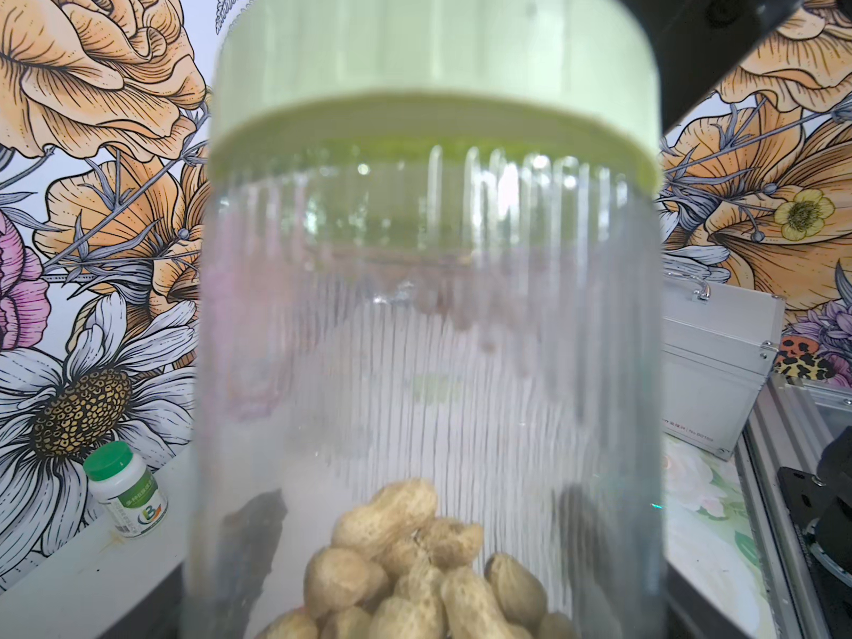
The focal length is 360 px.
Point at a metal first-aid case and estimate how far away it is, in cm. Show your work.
Pixel: (723, 322)
Edges: (691, 443), (727, 285)
Apparent size = √((727 - 691)² + (443 - 285)²) = 162 px
True size ≈ 21.1 cm
Distance from the camera = focal length × true size / apparent size = 360 × 21.1 / 162 = 46.9 cm
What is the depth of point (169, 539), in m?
0.420
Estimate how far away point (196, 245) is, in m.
0.517
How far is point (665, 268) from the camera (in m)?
0.569
